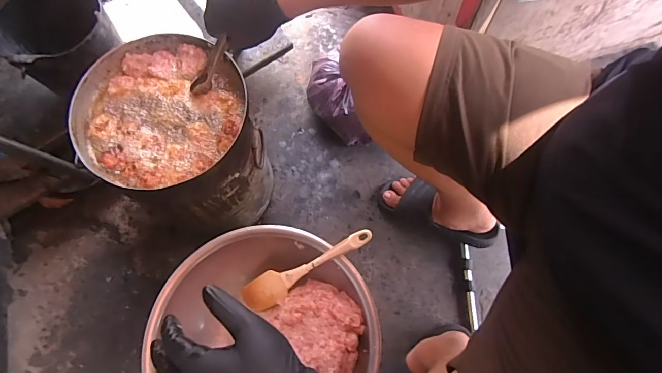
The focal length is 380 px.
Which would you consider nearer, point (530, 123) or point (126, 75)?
point (530, 123)

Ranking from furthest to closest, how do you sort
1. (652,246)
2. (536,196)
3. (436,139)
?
(436,139), (536,196), (652,246)

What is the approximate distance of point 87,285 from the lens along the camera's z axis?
0.841m

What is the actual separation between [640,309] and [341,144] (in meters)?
0.786

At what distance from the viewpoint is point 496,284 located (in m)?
0.870

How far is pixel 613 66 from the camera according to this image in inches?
19.61

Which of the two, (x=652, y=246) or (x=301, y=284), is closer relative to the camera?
(x=652, y=246)

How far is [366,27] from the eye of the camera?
0.532 m

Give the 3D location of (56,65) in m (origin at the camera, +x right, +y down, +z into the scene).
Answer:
(-0.507, -0.223, 0.707)

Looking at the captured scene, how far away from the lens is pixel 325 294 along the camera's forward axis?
0.557m

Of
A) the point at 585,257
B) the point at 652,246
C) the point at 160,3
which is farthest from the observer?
the point at 160,3

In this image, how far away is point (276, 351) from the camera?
32.0 cm

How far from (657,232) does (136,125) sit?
0.688 meters

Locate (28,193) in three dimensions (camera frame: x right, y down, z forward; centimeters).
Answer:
(-65.3, 1.5, 82.8)

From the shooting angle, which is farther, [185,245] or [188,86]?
[185,245]

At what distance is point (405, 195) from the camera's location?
2.914 ft

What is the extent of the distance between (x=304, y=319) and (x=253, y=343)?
0.239 metres

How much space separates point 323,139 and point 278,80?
227 mm

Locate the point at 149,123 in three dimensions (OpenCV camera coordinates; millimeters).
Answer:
(-309, -107, 652)

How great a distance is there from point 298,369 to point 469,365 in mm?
225

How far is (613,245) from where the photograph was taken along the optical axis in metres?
0.292

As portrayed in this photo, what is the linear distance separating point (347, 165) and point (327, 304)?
500mm

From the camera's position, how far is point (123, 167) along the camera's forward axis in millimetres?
619
